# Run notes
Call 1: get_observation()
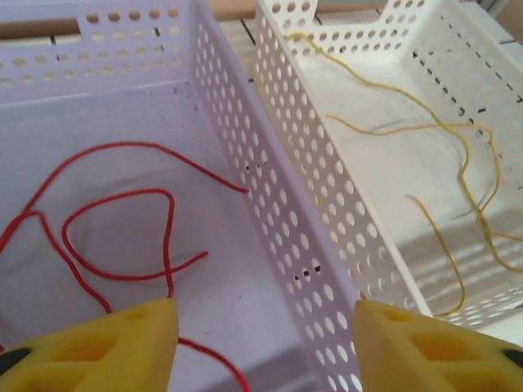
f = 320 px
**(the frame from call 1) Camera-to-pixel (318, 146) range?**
0.214 m

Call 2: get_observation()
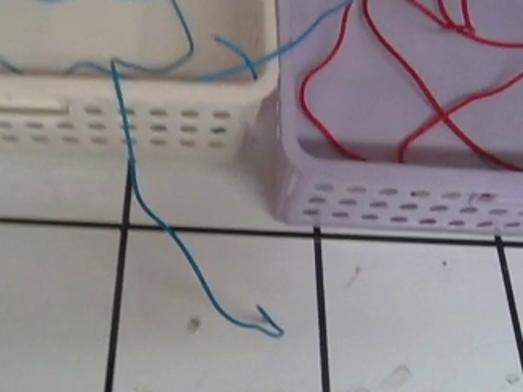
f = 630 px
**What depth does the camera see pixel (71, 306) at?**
0.301 m

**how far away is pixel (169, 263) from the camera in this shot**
0.317 m

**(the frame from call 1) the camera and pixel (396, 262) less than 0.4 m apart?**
yes

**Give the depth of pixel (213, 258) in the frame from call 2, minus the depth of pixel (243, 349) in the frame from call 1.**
0.116 m

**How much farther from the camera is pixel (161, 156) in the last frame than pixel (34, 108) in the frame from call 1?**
0.071 m

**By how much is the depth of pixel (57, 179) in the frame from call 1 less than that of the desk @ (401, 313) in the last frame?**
0.084 m

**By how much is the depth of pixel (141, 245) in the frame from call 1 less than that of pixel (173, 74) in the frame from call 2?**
0.139 m

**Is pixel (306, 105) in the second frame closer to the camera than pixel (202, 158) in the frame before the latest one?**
no

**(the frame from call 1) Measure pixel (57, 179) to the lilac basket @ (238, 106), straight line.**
0.145 m

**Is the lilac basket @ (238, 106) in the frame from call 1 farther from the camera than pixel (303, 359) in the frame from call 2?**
no

